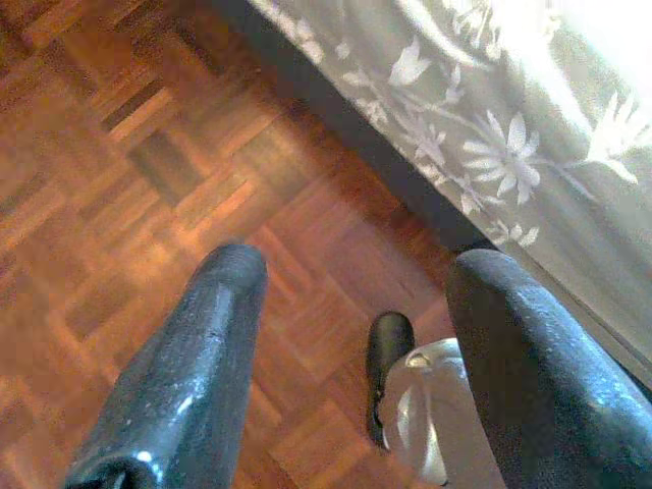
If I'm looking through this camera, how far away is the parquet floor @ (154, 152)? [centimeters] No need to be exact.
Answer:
70 cm
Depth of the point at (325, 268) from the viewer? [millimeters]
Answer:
674 mm
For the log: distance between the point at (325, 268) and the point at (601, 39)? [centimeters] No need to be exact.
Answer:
48 cm
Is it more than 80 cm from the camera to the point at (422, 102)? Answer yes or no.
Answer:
No
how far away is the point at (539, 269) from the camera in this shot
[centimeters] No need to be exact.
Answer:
42 cm
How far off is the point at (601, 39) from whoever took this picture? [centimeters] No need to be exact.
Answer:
26 cm
